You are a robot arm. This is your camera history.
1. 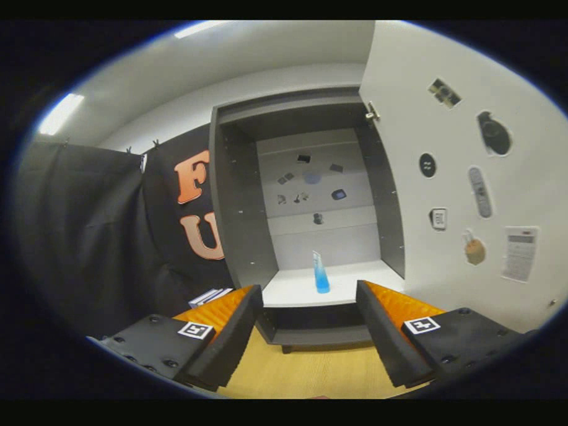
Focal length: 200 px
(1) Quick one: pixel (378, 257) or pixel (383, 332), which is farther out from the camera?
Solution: Pixel (378, 257).
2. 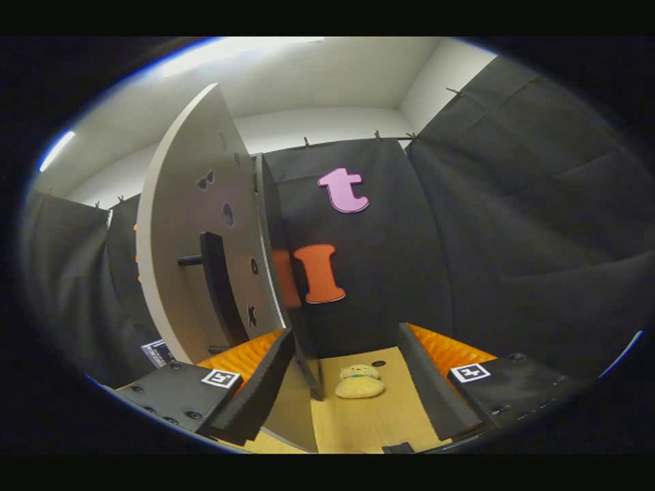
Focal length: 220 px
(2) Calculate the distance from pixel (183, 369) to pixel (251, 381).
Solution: About 0.032 m.
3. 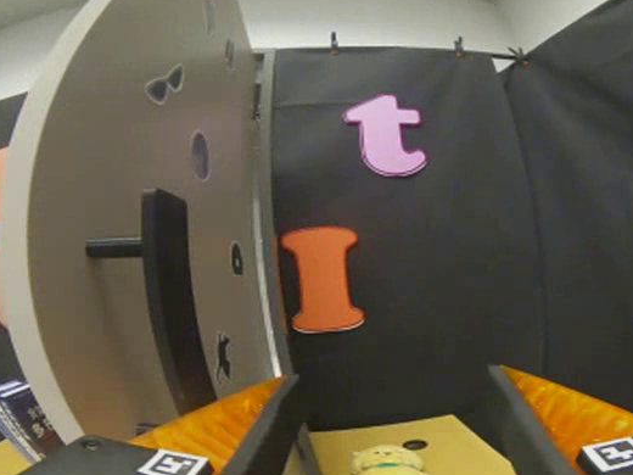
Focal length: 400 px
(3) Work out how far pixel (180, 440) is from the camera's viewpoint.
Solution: About 0.092 m.
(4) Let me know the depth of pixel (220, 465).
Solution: About 0.081 m.
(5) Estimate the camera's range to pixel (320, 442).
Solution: About 0.756 m.
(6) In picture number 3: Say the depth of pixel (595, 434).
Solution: About 0.073 m.
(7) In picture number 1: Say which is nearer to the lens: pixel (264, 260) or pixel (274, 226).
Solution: Pixel (264, 260).
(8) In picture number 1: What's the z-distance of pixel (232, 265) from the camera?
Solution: About 0.417 m.
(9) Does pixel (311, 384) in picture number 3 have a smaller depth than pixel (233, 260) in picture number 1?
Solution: No.
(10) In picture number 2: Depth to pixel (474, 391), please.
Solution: About 0.049 m.
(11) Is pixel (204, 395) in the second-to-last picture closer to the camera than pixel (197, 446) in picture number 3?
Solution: Yes.
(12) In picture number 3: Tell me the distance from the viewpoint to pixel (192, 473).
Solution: About 0.071 m.
